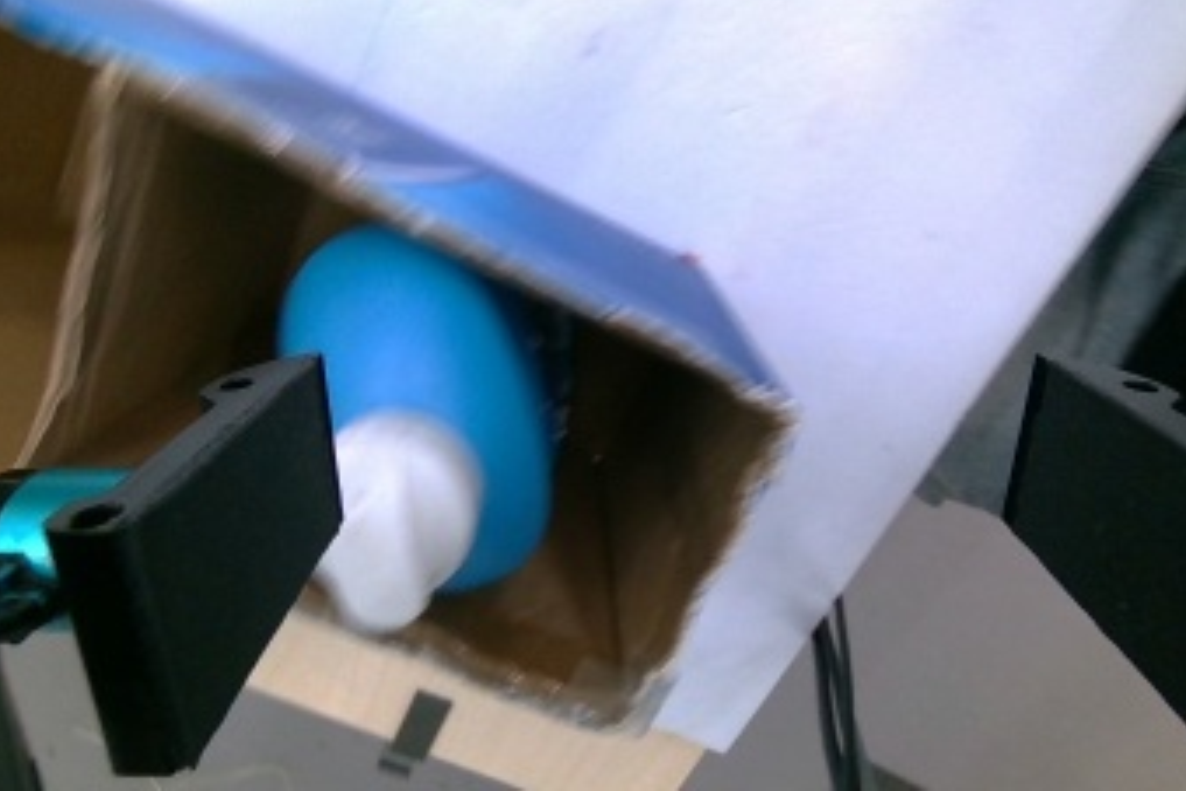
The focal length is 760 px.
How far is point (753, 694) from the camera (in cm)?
40.1
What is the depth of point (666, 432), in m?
0.27
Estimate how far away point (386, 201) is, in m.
0.15
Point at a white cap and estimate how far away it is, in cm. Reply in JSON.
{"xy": [404, 516], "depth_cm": 12.8}
